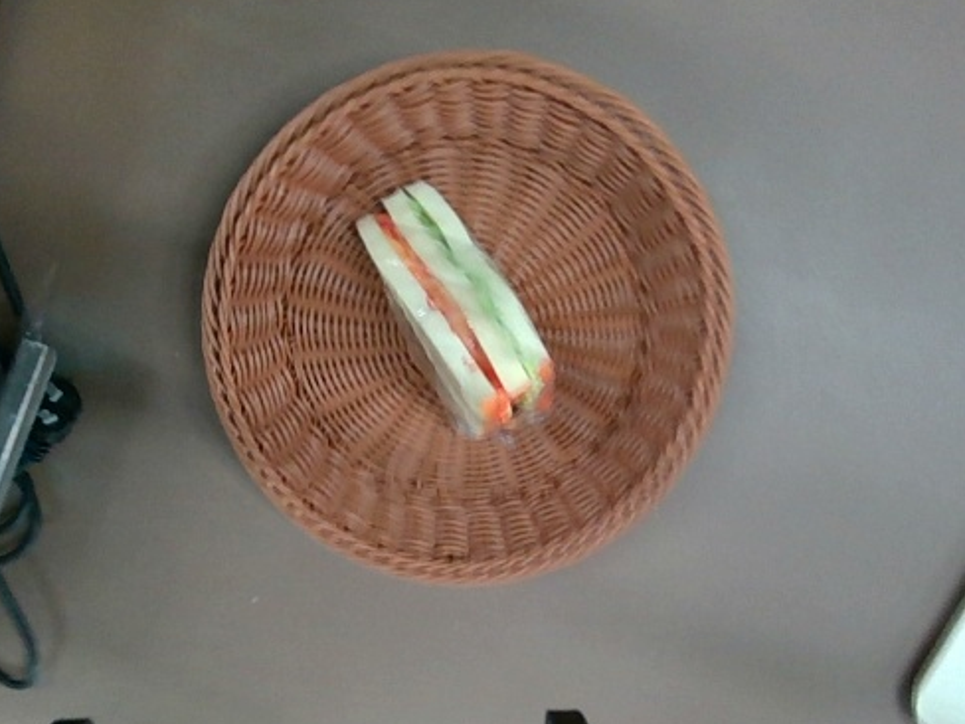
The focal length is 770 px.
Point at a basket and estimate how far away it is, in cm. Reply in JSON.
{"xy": [635, 400], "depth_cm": 47.1}
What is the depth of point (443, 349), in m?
0.374
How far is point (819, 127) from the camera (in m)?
0.449
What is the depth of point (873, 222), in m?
0.464
